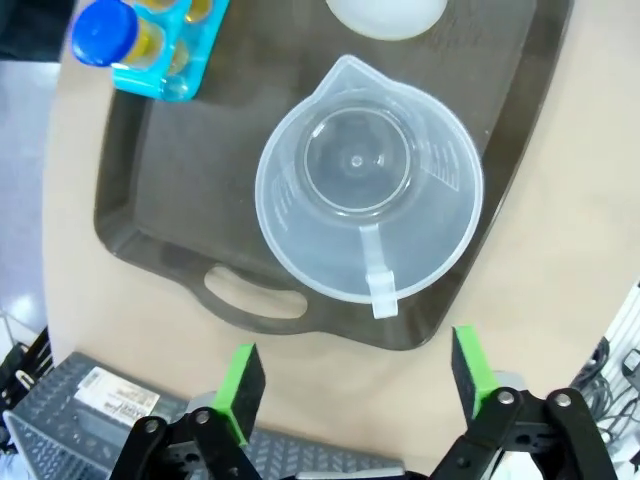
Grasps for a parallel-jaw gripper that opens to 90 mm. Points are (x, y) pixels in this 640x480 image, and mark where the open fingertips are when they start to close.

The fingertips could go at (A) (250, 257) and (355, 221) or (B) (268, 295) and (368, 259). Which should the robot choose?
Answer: A

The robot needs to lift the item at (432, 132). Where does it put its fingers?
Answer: [[234, 211], [326, 170]]

